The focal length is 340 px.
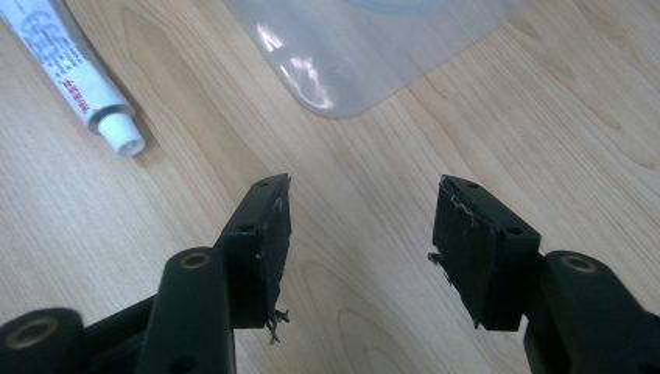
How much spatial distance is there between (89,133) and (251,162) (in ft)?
0.269

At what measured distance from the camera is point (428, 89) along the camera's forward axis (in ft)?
0.690

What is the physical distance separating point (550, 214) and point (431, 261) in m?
0.088

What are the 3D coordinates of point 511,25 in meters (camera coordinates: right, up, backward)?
(0.129, 0.114, -0.236)

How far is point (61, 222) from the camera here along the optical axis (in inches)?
6.21

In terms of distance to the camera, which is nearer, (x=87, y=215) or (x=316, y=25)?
(x=87, y=215)

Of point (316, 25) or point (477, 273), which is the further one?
point (316, 25)

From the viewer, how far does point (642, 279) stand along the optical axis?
0.204m

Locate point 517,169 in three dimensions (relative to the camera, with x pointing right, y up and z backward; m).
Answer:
(0.117, 0.012, -0.207)

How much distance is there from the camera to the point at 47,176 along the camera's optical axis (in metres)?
0.161

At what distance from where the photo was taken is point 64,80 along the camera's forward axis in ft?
0.516

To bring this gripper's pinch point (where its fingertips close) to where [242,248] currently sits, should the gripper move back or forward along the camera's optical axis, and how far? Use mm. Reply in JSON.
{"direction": "back", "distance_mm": 38}

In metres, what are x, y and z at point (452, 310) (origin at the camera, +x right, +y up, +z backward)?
(0.066, -0.065, -0.178)

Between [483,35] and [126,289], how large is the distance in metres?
0.261

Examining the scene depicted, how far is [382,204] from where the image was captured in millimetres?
186

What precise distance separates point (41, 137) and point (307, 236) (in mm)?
140

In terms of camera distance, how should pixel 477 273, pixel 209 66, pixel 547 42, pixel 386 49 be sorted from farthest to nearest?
pixel 547 42, pixel 386 49, pixel 209 66, pixel 477 273

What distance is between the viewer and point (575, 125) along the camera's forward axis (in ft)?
0.735

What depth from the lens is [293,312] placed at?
165 millimetres

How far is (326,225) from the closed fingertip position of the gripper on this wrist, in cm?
6.8

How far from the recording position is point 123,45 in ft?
0.604

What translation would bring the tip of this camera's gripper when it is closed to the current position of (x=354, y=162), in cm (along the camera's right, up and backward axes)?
(0.5, 2.2, -7.7)

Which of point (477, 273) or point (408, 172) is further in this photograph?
point (408, 172)

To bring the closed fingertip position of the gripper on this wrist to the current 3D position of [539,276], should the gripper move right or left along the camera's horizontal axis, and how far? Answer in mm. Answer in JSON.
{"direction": "right", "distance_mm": 36}

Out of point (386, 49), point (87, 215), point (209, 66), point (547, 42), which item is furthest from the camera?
point (547, 42)

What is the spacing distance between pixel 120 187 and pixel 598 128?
295 millimetres

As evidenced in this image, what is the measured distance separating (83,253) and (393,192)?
0.513 feet
